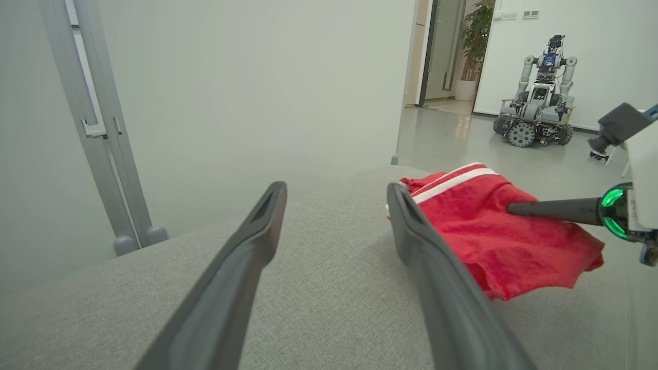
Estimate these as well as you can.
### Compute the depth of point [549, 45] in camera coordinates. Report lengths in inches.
92.0 inches.

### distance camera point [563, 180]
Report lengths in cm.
174.4 centimetres.

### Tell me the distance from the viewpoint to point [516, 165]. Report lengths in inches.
79.5 inches.

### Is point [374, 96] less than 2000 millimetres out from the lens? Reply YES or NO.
YES.

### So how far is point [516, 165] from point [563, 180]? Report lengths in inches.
13.1 inches.

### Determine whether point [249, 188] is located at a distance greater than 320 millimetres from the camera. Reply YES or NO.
YES.

